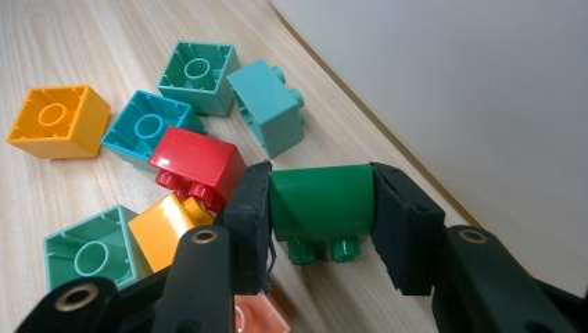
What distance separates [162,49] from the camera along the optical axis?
188 millimetres

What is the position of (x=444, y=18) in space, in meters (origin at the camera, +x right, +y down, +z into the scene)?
(0.039, -0.038, 0.077)

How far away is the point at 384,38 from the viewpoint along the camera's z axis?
0.339 feet

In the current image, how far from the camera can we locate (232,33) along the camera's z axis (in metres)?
0.188

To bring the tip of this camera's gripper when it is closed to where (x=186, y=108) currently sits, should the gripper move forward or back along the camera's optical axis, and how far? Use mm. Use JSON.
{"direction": "forward", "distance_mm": 26}

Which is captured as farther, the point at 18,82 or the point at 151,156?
the point at 18,82

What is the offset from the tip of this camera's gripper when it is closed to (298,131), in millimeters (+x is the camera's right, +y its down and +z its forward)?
(-6, -25, 29)

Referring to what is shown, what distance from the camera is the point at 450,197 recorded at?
13.3 cm

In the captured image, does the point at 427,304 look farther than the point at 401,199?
Yes

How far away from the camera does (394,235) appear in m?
0.074

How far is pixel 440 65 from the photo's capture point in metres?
0.088

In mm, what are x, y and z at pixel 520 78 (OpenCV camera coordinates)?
(52, -20, 68)

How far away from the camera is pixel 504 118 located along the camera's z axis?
0.079 m

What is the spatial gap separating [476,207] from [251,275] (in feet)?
0.294

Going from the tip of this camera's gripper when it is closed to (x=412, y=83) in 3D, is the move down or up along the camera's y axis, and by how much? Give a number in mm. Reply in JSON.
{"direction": "up", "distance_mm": 37}

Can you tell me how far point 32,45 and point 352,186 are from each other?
24.0 centimetres

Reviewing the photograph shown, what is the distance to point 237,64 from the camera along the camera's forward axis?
6.39 inches

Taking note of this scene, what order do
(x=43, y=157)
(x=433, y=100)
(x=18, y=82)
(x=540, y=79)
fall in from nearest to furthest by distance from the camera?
(x=540, y=79)
(x=433, y=100)
(x=43, y=157)
(x=18, y=82)

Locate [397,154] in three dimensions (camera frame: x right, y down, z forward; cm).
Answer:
(5.0, -0.6, 14.5)

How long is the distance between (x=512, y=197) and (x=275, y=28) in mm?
156

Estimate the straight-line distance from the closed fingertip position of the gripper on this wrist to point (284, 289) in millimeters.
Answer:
45

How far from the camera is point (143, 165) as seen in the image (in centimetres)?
14.3

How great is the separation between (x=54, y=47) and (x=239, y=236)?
0.215m

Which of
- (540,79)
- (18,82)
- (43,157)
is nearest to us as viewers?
(540,79)

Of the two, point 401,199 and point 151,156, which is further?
point 151,156

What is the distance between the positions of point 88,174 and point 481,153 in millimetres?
176

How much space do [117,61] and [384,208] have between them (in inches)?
7.41
